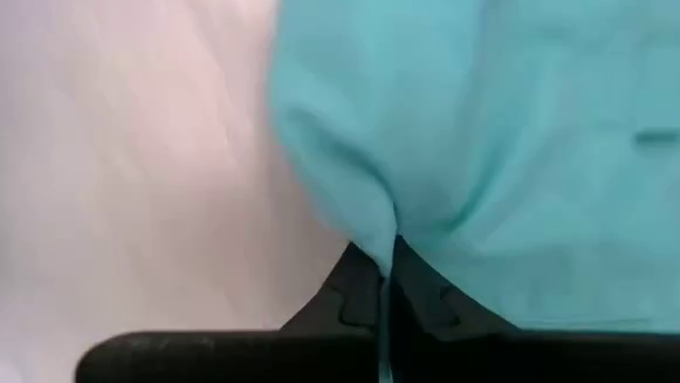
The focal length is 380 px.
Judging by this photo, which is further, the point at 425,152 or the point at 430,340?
the point at 425,152

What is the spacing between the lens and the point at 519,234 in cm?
13.8

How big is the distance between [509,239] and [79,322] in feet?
0.524

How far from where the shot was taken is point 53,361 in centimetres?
13.5

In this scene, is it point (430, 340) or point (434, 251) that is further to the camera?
point (434, 251)

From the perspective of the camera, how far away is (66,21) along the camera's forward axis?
5.59 inches

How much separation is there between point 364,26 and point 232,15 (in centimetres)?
5.4

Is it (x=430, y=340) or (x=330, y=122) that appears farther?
(x=330, y=122)

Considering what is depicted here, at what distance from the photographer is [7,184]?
137mm

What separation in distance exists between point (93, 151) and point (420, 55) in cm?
12.6

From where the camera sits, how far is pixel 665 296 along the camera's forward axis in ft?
0.488

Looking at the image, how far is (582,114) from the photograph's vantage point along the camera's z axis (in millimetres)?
144

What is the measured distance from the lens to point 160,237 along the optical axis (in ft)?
0.463

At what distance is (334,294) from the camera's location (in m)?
0.070

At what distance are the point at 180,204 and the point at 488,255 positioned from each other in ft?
0.378

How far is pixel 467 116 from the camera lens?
0.446ft

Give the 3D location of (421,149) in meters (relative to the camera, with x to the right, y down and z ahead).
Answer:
(0.028, -0.015, 0.131)

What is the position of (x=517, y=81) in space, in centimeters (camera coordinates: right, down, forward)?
(6.7, -4.1, 14.1)

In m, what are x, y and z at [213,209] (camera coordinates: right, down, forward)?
(-0.048, 0.007, 0.144)

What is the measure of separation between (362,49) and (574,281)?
11.8 centimetres

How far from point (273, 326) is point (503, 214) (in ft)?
0.310
